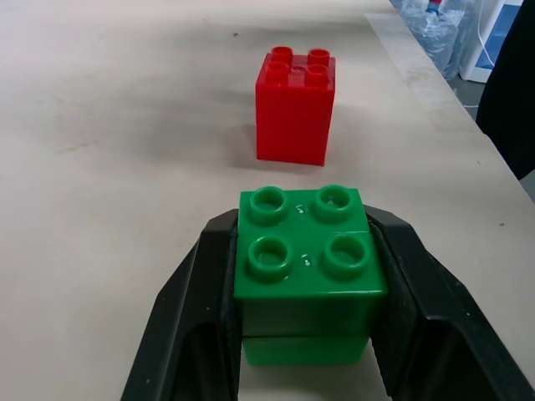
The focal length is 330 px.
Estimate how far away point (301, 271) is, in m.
0.070
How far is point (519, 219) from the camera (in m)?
0.128
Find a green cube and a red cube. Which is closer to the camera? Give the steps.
Green cube: pixel (308, 260), depth ≈ 7.2 cm
Red cube: pixel (295, 107), depth ≈ 13.2 cm
Depths: 7.2 < 13.2
Answer: green cube
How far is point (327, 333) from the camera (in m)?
0.077
